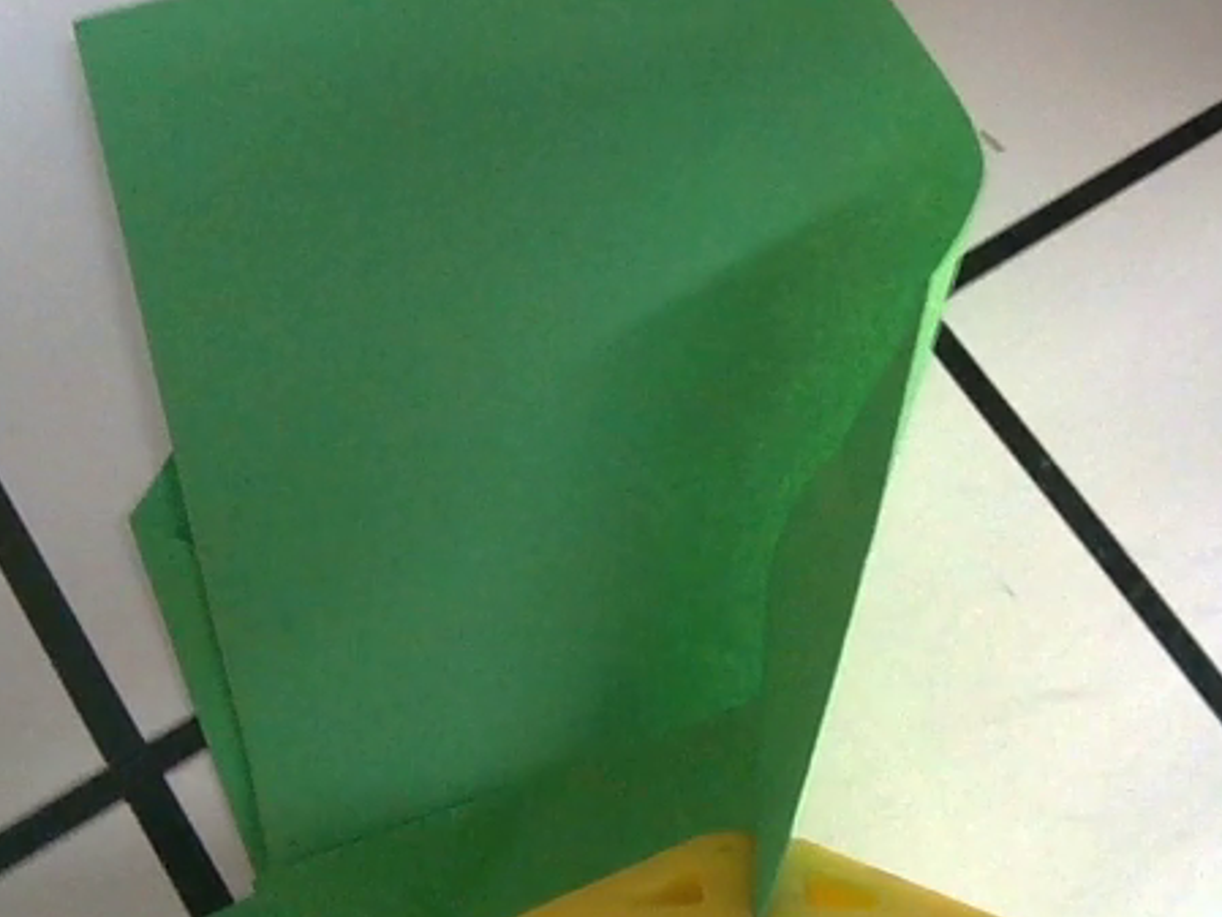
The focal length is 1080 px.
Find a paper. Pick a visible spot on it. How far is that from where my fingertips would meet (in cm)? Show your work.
Where the fingertips would meet: pixel (746, 896), depth ≈ 9.4 cm
Paper: pixel (545, 246), depth ≈ 12.7 cm
Forward = object depth - fingertip depth = 12.7 - 9.4 = 3.3 cm
Right of the fingertips ≈ -2.3 cm
Down from the fingertips ≈ -6.5 cm
Straight-line distance = √(forward² + right² + down²) = √(3.3² + (-2.3)² + (-6.5)²) = 7.6 cm
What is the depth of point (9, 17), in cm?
12.9
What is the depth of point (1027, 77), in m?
0.148
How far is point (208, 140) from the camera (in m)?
0.126
